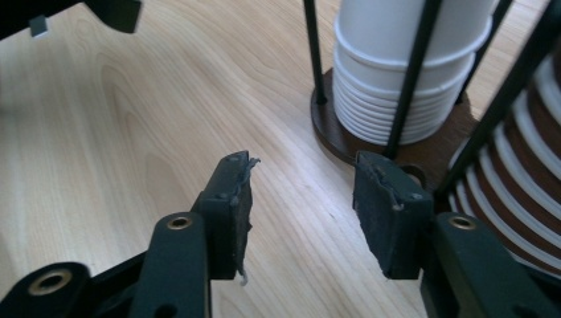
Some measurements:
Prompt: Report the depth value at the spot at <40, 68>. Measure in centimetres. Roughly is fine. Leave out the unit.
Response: 33

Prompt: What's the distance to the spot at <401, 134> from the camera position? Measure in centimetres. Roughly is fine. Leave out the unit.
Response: 16

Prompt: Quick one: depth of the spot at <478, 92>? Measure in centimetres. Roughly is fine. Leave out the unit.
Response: 21

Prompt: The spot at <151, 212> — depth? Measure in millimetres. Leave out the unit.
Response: 202

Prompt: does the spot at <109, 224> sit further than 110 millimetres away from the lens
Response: yes

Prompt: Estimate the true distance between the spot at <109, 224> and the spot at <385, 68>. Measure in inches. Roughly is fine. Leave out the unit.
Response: 8

